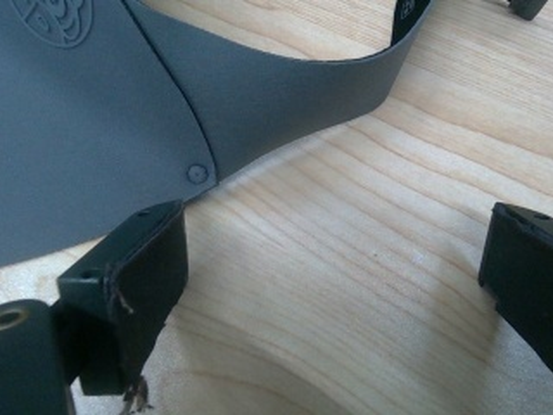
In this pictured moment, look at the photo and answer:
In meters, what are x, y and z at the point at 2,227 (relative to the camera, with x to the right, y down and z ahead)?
(-0.081, 0.006, 0.115)

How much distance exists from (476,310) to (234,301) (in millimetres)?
64

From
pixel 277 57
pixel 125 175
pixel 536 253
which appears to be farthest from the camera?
pixel 125 175

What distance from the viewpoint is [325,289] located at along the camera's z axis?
0.333ft

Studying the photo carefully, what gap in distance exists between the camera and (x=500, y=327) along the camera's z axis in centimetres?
9.4

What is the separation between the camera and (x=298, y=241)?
0.355 feet

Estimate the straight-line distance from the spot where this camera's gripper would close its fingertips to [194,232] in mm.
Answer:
39

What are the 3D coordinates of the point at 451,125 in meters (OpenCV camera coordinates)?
(0.060, -0.028, 0.124)

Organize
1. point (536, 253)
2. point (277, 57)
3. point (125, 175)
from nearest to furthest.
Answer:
point (536, 253)
point (277, 57)
point (125, 175)

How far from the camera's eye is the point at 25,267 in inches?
4.56

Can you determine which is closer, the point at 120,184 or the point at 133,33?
the point at 133,33

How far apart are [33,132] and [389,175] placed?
0.340ft

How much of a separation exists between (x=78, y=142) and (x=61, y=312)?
0.198ft

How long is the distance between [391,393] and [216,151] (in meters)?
0.08

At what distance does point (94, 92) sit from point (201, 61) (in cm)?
3.1

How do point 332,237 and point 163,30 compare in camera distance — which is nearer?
point 163,30

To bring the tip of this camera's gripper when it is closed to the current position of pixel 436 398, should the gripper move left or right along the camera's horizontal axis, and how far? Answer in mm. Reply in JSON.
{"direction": "right", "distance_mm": 24}

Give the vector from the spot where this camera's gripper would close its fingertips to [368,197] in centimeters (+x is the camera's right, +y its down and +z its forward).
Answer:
(1.3, -0.9, 0.1)

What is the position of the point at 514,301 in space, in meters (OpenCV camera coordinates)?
(0.050, 0.020, 0.076)

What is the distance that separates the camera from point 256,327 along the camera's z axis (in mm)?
98

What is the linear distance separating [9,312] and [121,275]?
0.02 m

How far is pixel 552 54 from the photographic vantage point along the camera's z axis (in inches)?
5.41

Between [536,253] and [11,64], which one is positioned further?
[11,64]

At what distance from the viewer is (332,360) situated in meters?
0.09

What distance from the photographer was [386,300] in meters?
0.10

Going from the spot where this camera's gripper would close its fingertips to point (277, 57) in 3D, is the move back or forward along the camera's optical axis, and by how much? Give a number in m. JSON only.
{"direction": "back", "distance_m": 0.021}

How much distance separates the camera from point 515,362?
0.297 feet
